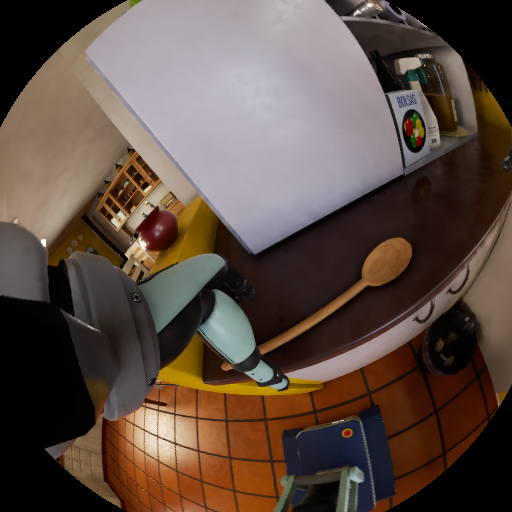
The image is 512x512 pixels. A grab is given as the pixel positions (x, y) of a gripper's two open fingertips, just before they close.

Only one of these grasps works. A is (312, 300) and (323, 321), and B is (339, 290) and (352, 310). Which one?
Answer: B

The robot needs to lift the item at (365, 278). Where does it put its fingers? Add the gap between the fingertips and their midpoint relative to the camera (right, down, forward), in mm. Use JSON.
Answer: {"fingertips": [[337, 291], [351, 311]], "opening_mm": 33, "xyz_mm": [104, 53, 180]}

